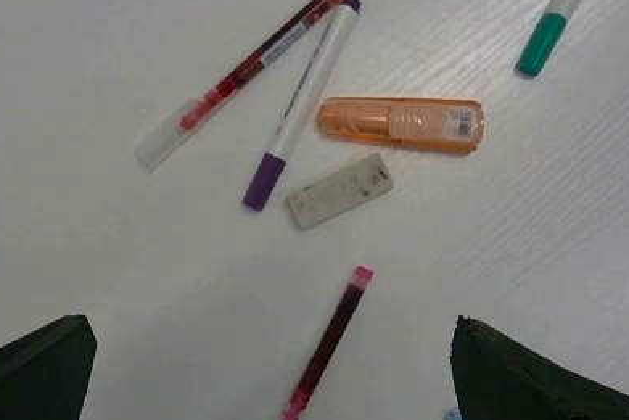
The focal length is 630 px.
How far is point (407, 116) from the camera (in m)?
0.325
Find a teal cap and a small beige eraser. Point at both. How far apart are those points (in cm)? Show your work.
Teal cap: pixel (550, 26), depth ≈ 32.1 cm
Small beige eraser: pixel (364, 179), depth ≈ 33.0 cm
Offset in the image plane ≈ 12.3 cm
Depth offset = 33.0 − 32.1 = 0.9 cm
Total distance = √(offset in the image plane² + depth offset²) = √(12.3² + 0.9²) = 12.3 cm
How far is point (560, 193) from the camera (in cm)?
33.3
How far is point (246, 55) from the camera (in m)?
0.338
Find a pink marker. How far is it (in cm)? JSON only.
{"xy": [361, 279], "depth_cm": 34.0}
